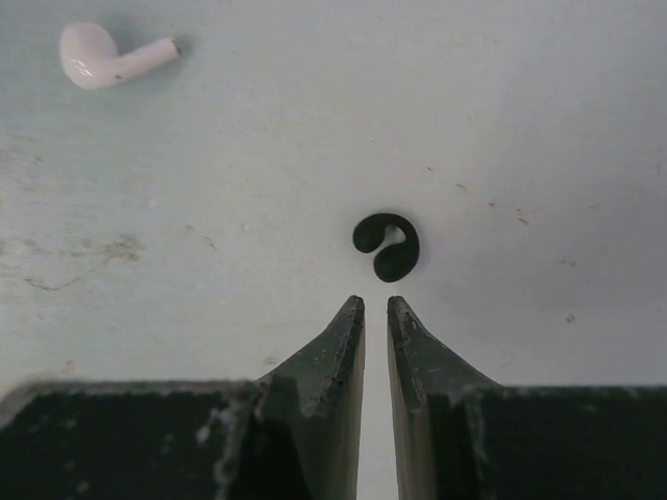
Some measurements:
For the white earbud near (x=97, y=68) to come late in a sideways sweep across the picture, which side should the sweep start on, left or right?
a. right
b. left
a.

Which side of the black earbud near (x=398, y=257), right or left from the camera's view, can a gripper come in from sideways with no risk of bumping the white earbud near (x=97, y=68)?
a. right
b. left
a.

